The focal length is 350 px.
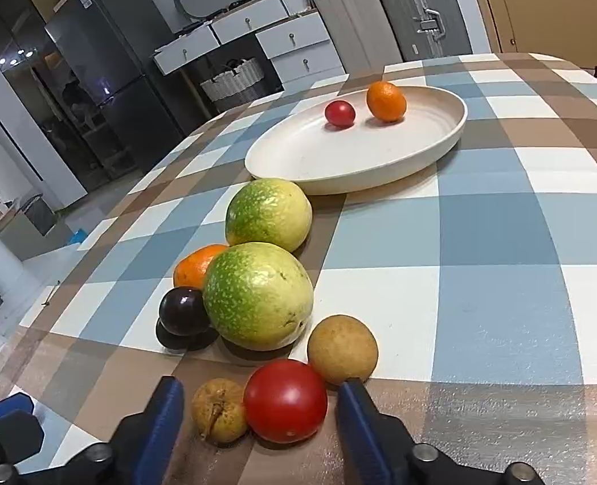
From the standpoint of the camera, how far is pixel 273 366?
0.435 ft

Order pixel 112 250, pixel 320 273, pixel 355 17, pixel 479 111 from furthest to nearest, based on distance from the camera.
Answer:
pixel 355 17
pixel 112 250
pixel 479 111
pixel 320 273

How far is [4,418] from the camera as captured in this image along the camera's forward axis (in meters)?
0.09

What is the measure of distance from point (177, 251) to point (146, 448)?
252 mm

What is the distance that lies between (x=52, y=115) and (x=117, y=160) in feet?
2.76

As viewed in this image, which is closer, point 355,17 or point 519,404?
point 519,404

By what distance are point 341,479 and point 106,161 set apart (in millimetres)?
3224

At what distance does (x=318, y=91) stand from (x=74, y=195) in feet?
10.87

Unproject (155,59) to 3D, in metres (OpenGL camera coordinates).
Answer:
(-0.846, 1.202, -1.869)

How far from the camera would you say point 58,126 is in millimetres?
2527

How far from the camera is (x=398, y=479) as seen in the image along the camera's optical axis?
0.07 meters

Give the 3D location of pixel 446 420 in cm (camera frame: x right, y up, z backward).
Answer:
(5.9, -6.5, -11.3)

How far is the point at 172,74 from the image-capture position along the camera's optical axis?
208.4 centimetres

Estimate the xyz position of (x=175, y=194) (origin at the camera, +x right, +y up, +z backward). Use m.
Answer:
(-0.161, 0.067, -0.441)

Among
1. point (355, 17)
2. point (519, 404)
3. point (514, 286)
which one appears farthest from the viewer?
point (355, 17)

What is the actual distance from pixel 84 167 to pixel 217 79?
5.893 ft

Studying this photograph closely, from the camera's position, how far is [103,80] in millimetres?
2000

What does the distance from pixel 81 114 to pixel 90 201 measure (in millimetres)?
925

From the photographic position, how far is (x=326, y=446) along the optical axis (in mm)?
121

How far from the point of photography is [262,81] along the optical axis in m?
2.00

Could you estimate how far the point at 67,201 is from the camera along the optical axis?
3035 millimetres

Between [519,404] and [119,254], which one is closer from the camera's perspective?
[519,404]

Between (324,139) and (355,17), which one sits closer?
(324,139)
